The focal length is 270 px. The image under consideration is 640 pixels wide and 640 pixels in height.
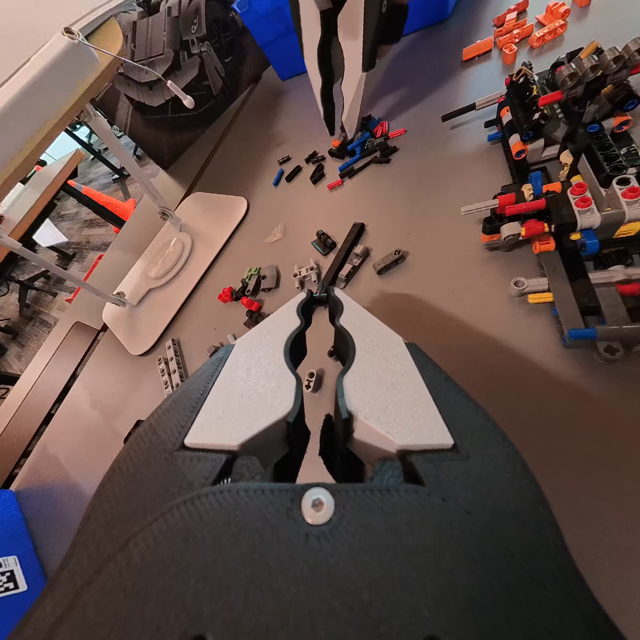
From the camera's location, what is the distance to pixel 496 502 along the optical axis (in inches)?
2.09

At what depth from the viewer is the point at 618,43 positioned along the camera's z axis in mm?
191

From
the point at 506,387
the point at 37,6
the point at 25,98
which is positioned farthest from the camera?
the point at 37,6

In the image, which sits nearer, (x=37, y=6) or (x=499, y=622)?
(x=499, y=622)

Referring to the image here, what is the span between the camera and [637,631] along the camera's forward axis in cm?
9.2

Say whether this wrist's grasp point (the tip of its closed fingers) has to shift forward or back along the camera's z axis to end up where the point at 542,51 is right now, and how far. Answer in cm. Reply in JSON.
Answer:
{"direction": "forward", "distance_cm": 6.8}

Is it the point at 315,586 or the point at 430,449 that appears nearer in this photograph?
the point at 315,586

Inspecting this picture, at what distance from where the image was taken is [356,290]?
0.205 meters

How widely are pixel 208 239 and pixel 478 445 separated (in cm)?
34.6

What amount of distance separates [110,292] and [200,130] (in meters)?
0.352

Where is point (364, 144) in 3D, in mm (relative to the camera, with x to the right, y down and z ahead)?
(45, -177, 271)

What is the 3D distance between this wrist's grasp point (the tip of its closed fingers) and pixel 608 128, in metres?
0.191

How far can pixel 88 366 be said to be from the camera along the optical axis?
0.340 metres

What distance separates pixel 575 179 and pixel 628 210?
52 mm

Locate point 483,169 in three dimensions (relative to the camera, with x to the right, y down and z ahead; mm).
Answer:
(121, -111, 198)

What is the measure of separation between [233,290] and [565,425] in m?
0.254

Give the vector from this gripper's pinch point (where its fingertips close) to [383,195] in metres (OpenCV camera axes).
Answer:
(0.055, -0.093, 0.082)

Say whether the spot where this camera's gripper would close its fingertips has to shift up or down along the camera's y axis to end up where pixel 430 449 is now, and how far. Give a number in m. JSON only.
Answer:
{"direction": "down", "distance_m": 0.046}

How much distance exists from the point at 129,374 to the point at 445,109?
41.0 centimetres

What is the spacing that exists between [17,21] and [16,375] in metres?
1.932

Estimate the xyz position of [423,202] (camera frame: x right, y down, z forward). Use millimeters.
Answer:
(81, -92, 211)

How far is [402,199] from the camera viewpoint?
0.222 meters

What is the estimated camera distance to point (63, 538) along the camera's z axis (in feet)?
0.765

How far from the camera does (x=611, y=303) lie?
0.124 meters

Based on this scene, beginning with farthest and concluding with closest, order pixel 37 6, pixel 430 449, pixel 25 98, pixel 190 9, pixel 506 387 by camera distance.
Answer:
1. pixel 190 9
2. pixel 37 6
3. pixel 25 98
4. pixel 506 387
5. pixel 430 449

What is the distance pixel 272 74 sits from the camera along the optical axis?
1.591ft
